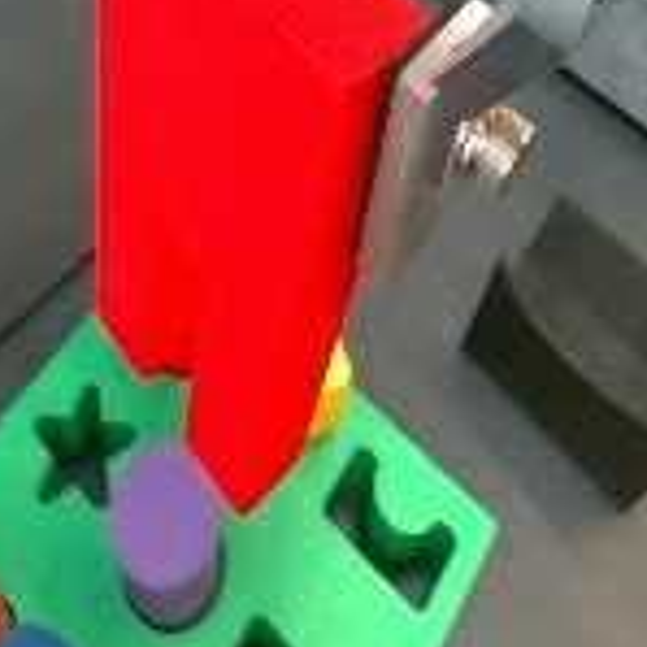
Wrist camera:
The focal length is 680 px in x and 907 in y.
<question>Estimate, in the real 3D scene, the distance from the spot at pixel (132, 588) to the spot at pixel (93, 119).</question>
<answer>Best guess: 255 mm.</answer>
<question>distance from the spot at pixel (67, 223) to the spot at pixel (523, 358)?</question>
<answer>Roughly 302 mm in a straight line.</answer>
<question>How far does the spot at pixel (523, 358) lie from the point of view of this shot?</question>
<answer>It's 437 mm away.</answer>
